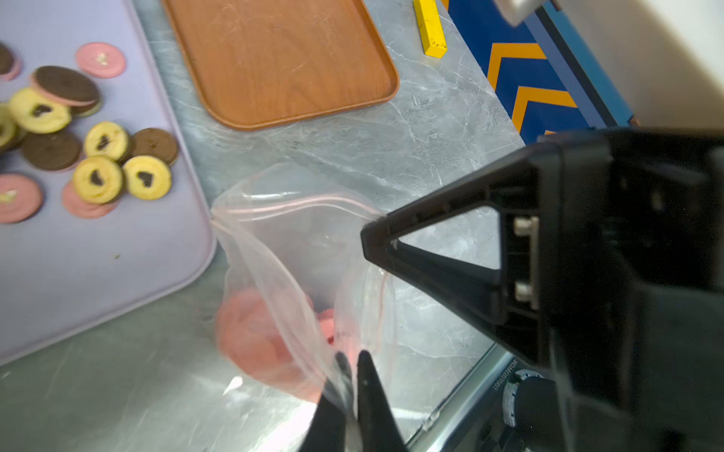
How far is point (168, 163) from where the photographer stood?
200 millimetres

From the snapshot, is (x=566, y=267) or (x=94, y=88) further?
(x=94, y=88)

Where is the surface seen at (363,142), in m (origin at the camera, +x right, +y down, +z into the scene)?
(0.010, -0.083, 0.283)

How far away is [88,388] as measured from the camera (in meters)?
0.161

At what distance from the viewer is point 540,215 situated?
7.5 centimetres

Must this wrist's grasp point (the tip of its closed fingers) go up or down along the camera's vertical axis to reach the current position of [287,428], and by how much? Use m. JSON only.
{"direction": "down", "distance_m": 0.097}

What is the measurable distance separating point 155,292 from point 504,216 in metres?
0.224

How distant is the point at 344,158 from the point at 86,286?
22.2 centimetres

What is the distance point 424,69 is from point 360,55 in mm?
99

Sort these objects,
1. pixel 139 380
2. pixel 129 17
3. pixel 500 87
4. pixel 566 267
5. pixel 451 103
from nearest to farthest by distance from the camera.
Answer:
1. pixel 566 267
2. pixel 139 380
3. pixel 129 17
4. pixel 451 103
5. pixel 500 87

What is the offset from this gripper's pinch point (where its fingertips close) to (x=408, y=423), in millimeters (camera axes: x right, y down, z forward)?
(49, 117, 130)

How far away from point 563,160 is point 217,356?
227mm

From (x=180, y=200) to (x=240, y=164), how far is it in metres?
0.056

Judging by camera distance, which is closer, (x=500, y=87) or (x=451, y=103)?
(x=451, y=103)

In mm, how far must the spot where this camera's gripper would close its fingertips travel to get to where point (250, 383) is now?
140

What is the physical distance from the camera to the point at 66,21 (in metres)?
0.206

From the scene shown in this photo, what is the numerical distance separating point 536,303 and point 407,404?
0.195 meters

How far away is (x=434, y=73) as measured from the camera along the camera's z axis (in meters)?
0.355

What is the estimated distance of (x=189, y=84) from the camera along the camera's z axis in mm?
232

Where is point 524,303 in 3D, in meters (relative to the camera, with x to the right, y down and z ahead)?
(0.060, 0.027, 0.089)

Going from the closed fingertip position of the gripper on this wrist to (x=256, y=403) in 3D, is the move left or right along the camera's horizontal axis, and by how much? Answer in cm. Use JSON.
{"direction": "left", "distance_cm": 7.3}

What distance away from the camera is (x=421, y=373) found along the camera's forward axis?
240mm

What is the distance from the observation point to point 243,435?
0.598ft

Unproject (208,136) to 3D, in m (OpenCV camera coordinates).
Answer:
(-0.129, -0.071, 0.225)

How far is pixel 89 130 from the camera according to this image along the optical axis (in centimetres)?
19.3

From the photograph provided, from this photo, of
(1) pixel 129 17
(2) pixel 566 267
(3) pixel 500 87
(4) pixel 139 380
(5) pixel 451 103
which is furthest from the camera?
(3) pixel 500 87

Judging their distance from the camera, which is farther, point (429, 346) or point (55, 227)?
point (429, 346)
